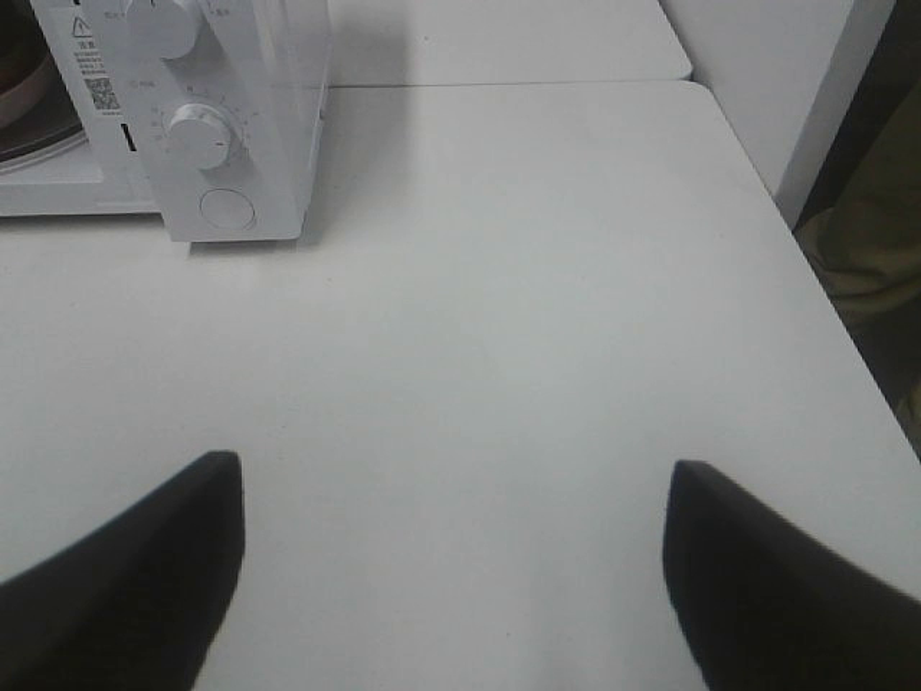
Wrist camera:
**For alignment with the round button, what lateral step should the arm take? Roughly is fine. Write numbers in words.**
Left by six inches.

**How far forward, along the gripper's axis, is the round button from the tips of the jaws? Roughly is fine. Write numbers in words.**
Fifteen inches.

